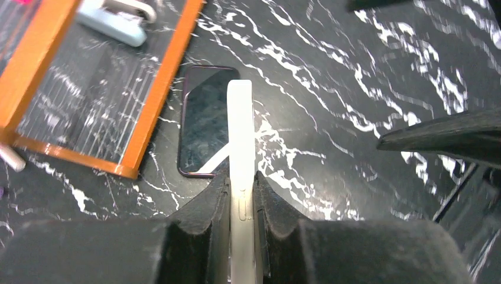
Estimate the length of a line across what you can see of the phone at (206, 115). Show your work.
True size ≈ 15.0 cm
Opposite edges: (199, 176), (213, 65)
Size in the image = √((213 − 199)² + (176 − 65)²) = 112 px
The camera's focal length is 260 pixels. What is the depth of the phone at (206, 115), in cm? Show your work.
Depth = focal length × true size / size in the image = 260 × 15.0 / 112 = 34.8 cm
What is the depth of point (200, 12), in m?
0.377
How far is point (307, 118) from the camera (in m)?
0.350
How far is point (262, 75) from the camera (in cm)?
36.0
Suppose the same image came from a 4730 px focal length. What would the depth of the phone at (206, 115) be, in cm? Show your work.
Depth = focal length × true size / size in the image = 4730 × 15.0 / 112 = 633.5 cm
